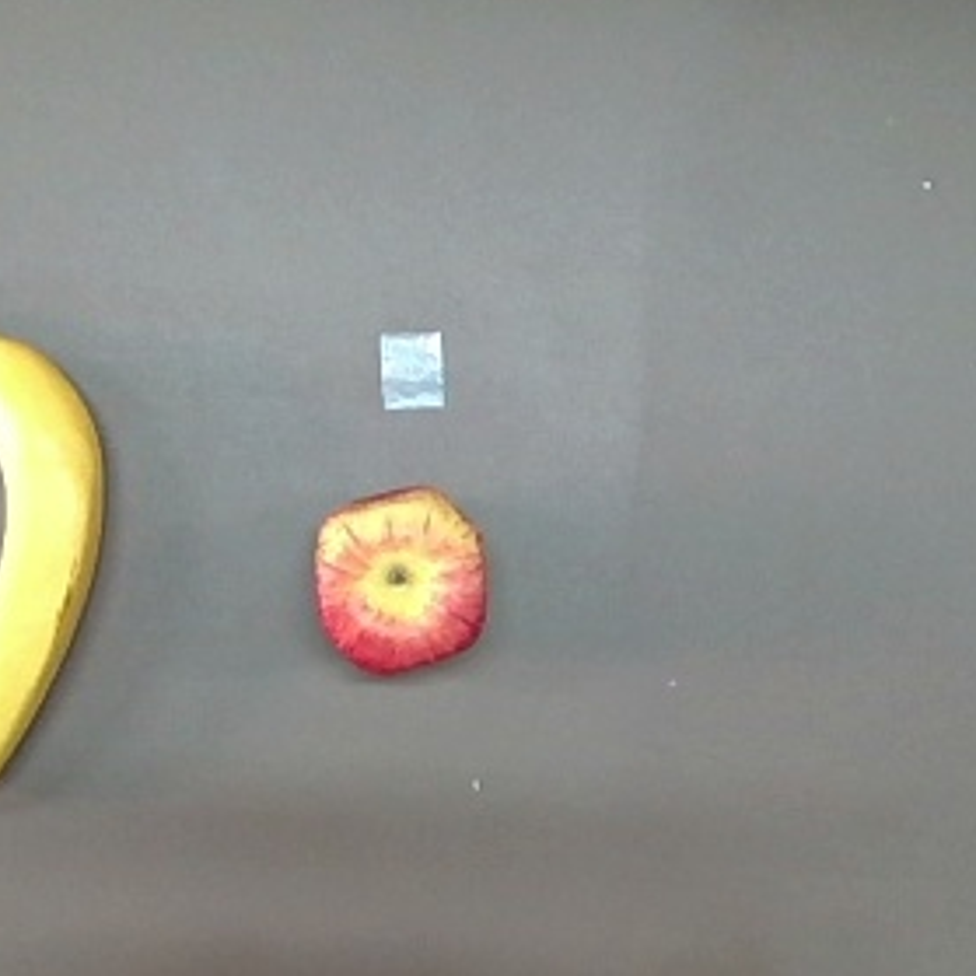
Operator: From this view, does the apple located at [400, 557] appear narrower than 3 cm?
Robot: Nope.
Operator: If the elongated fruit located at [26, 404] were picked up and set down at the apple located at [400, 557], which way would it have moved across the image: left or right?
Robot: right
